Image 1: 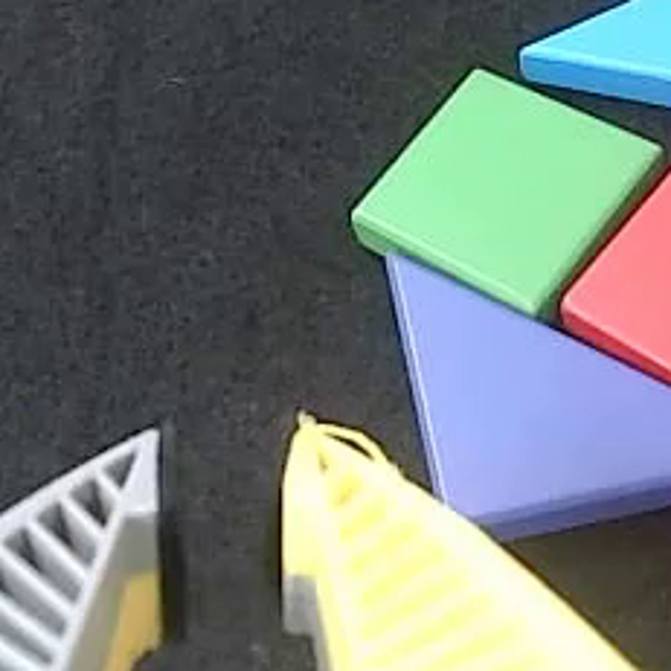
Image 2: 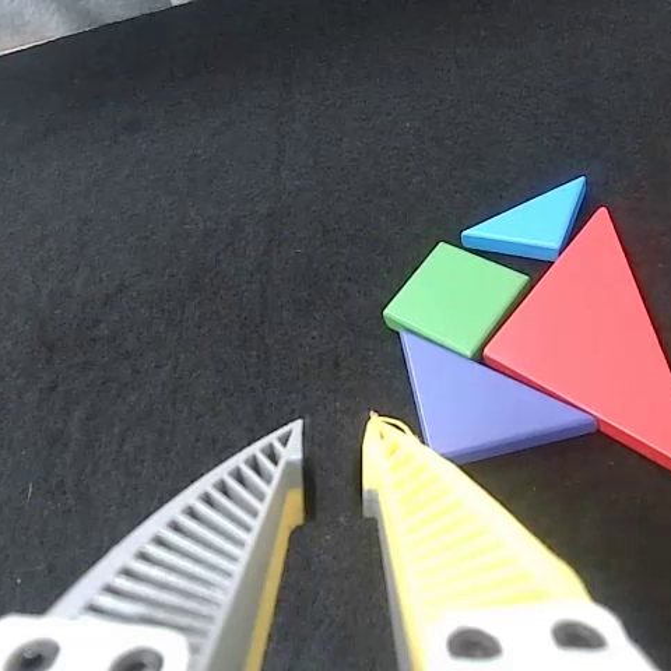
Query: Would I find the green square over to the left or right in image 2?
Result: right
